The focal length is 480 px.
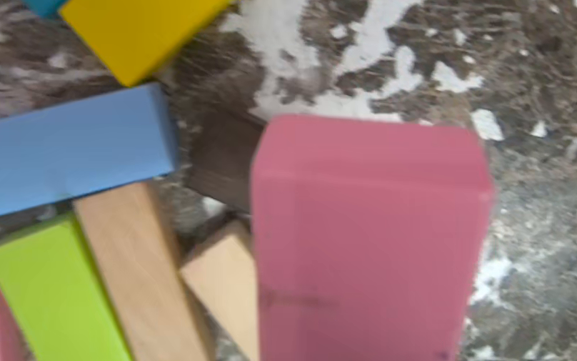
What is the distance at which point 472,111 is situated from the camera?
0.594 ft

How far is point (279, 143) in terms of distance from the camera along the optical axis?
2.42 inches

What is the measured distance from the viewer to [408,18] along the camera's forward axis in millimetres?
172

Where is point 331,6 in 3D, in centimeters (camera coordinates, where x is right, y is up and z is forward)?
(1.6, 6.0, 17.1)

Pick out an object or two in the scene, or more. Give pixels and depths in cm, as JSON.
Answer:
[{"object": "pink building block", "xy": [363, 292], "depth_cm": 6.4}]

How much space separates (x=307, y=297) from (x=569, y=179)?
16.8cm

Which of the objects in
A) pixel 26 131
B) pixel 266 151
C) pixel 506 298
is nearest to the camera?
pixel 266 151

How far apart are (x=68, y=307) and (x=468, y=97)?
16.4 cm

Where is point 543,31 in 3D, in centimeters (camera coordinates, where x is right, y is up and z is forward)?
(10.0, 5.5, 17.3)

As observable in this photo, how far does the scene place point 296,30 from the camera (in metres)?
0.17

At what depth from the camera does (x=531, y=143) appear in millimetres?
184

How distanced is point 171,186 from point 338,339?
13.1 cm

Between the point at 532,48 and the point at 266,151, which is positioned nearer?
the point at 266,151

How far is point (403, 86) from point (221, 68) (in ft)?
0.22

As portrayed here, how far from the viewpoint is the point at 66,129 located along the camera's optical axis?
16.9cm

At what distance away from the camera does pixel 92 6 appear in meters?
0.16

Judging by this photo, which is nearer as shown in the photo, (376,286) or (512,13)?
(376,286)

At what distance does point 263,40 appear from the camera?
17.5cm
